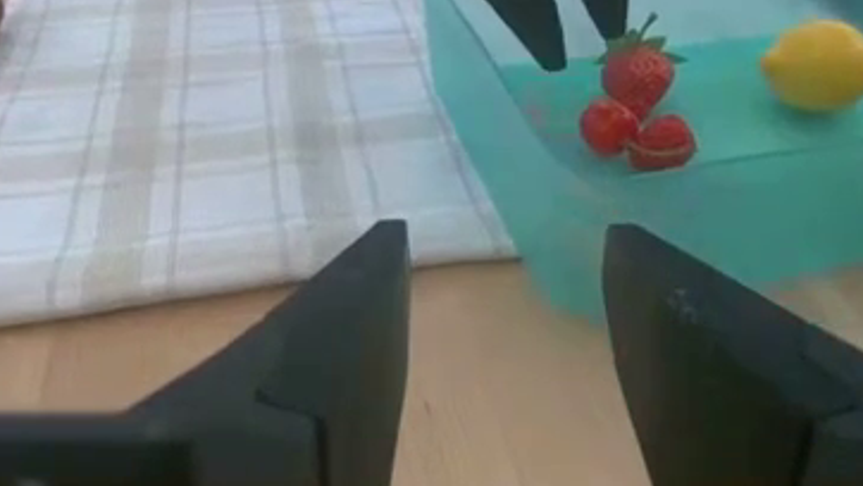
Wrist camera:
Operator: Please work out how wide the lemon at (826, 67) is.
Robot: approx. 4.6 cm
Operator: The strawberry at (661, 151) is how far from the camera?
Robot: approx. 32.6 cm
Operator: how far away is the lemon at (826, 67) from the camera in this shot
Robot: approx. 35.5 cm
